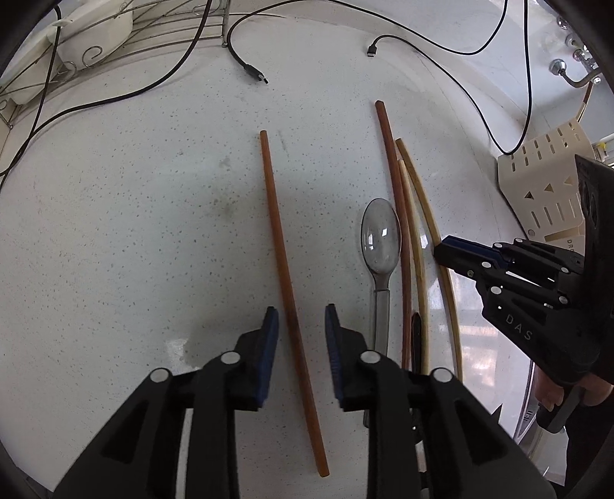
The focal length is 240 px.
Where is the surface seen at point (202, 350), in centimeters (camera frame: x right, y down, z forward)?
(-5.8, 5.2, 11.8)

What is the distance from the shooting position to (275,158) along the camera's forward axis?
146mm

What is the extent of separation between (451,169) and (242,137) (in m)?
0.205

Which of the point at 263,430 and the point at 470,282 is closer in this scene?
the point at 263,430

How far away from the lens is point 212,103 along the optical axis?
0.456 ft

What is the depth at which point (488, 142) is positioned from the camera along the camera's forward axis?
250 millimetres

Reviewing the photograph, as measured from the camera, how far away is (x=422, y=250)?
0.168m

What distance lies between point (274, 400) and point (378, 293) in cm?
9.4

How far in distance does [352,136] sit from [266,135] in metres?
0.068

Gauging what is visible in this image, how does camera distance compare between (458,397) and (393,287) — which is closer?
(458,397)

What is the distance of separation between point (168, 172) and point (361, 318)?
156 millimetres

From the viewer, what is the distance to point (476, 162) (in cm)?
22.2

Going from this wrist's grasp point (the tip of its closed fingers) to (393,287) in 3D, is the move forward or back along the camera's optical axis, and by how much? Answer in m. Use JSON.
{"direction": "forward", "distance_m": 0.026}

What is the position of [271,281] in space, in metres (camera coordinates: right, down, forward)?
(-0.018, 0.014, 0.135)

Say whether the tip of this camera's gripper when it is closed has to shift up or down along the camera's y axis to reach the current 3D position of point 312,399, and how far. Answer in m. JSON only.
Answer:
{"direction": "down", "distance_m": 0.055}

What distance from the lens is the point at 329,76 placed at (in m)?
0.174

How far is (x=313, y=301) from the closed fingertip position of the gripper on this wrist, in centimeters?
1.4

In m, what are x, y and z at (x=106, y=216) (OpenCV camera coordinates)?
(-0.125, -0.026, 0.109)

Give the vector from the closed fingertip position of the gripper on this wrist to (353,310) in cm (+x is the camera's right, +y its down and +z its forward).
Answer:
(3.2, -0.1, 1.5)

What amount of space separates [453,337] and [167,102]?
305 millimetres

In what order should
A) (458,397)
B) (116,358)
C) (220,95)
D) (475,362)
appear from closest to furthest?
(458,397)
(116,358)
(220,95)
(475,362)

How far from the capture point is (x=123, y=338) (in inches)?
4.09

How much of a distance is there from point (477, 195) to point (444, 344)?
0.169 metres

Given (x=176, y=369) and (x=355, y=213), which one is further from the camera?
(x=355, y=213)

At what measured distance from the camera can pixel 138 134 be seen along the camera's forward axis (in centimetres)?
12.1

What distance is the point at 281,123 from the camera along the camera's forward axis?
0.151m

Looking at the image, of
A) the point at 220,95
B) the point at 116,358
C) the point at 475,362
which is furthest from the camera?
the point at 475,362
